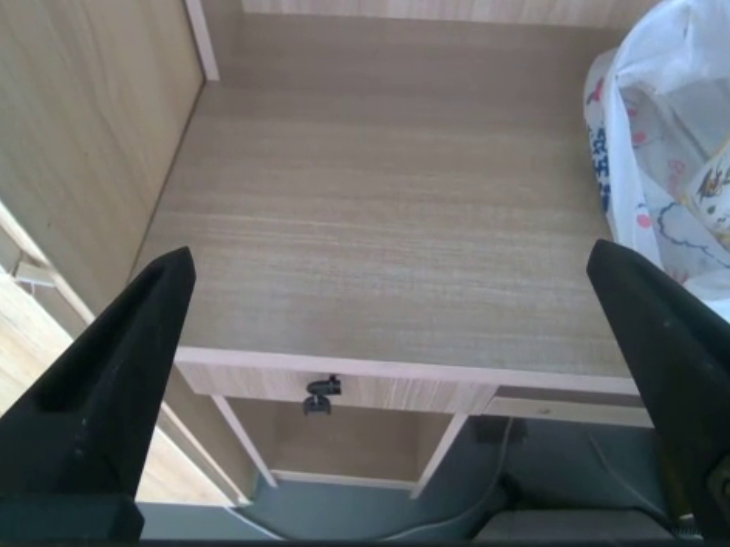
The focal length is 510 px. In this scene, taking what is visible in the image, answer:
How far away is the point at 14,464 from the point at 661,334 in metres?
0.112

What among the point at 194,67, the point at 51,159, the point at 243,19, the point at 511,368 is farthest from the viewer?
the point at 243,19

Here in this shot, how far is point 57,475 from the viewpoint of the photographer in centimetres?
6.8

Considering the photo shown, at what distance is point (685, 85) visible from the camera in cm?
51.1

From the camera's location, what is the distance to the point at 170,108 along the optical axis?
46.1 cm

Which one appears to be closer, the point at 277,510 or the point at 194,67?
the point at 194,67

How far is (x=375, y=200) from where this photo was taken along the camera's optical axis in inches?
17.99

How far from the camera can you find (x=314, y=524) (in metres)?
0.923

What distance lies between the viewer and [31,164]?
0.274 m

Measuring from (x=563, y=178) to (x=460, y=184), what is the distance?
99 millimetres

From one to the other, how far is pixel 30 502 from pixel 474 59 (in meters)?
0.613

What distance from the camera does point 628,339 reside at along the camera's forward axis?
0.113 m

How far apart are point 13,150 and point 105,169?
0.316 feet

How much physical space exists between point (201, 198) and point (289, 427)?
0.569 metres

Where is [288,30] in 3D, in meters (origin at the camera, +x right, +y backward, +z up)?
(-0.091, -0.605, 0.289)

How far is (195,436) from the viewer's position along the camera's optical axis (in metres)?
0.585

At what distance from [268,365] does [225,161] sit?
20.6cm

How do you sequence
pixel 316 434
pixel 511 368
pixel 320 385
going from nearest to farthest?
pixel 511 368 → pixel 320 385 → pixel 316 434

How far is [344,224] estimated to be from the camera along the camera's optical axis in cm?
43.9

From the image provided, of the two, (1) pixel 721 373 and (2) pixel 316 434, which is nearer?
(1) pixel 721 373

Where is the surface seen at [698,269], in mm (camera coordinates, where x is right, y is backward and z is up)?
(259, -406, 3)

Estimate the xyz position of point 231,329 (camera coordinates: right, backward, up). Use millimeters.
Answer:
(-100, -377, -43)

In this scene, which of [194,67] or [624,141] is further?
[194,67]
